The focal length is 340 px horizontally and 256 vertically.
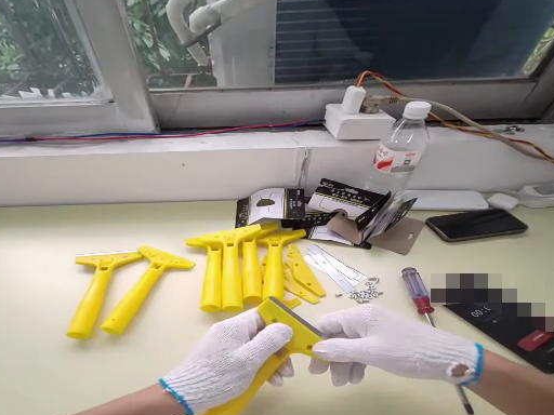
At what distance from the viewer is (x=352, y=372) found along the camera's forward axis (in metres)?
0.314

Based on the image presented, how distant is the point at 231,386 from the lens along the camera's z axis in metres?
0.263

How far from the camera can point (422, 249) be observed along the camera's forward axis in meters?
0.564

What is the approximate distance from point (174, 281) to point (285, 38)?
3.971ft

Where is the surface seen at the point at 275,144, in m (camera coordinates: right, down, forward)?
(-0.005, -0.131, 0.599)

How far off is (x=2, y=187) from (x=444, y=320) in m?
0.772

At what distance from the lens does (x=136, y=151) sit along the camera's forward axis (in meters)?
0.558

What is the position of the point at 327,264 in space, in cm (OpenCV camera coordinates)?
(7.5, 11.5, 51.7)

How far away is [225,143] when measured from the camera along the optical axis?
59.9cm

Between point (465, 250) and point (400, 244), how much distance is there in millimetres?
103

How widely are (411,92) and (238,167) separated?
343 mm

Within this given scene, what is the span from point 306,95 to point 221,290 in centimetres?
46.1

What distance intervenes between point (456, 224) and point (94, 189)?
68.6cm

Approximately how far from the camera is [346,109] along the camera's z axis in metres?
0.597

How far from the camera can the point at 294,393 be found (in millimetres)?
348

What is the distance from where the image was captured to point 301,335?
0.316 meters

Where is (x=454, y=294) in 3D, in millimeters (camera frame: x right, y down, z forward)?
(246, 162, 479)

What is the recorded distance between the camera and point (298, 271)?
0.499m
